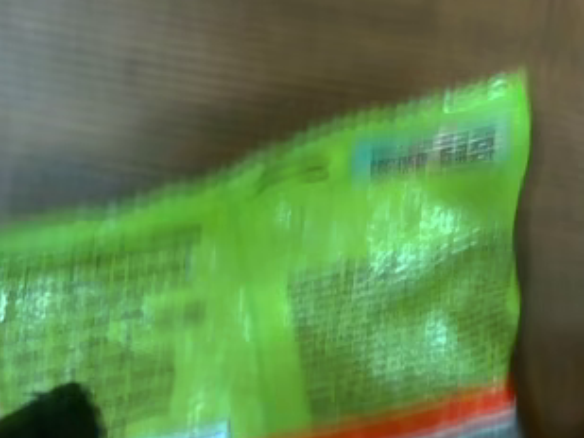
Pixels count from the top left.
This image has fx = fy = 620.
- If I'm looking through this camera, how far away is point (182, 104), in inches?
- Roughly 6.9 in.
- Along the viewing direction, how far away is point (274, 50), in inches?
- Roughly 6.8 in.
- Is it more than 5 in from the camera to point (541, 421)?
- Yes.
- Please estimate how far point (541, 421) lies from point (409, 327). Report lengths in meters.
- Roughly 0.065 m.
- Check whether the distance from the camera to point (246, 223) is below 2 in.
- No.
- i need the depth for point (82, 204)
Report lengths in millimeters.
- Roughly 178 mm.
